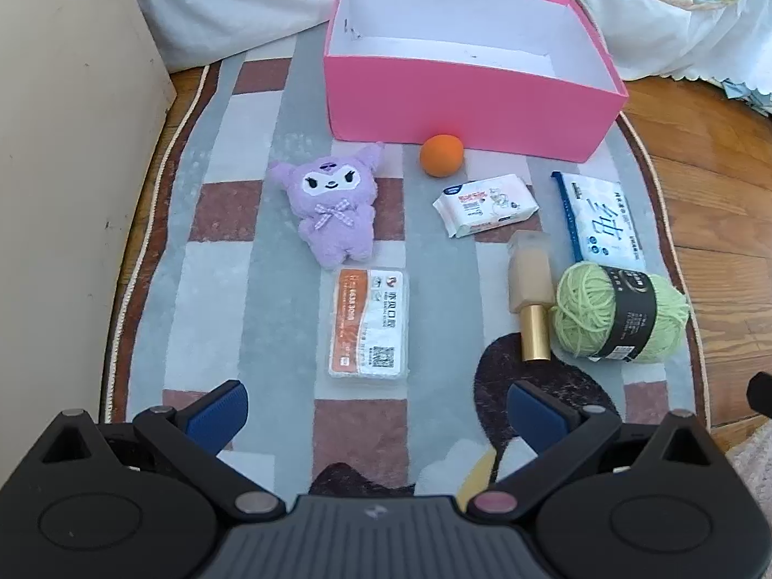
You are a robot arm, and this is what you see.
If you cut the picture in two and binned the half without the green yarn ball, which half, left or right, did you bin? Left
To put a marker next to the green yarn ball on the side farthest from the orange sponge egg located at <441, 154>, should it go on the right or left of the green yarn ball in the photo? Right
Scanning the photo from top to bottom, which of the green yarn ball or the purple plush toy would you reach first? The purple plush toy
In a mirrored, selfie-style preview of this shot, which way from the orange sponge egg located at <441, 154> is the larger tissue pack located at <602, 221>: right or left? Left
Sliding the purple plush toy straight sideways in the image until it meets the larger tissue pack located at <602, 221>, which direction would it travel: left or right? Right
